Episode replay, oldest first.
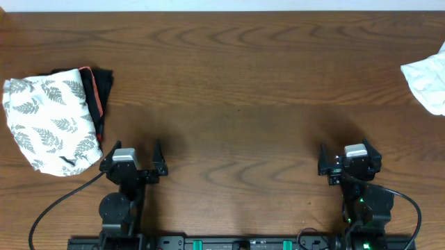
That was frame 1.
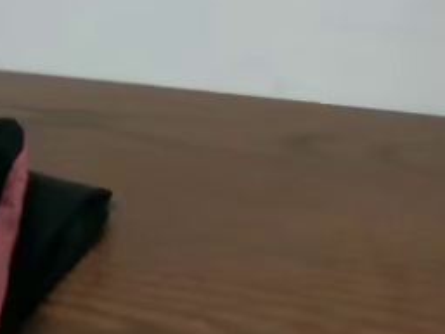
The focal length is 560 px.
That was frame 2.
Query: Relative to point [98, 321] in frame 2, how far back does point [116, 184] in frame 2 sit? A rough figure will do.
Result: 5 inches
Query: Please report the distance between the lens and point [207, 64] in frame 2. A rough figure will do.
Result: 25 inches
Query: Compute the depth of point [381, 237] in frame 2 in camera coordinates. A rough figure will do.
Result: 16 inches
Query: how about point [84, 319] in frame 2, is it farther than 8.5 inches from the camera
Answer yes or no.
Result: yes
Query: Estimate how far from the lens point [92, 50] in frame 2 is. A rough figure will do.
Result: 26 inches
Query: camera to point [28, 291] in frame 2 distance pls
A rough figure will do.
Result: 13 inches
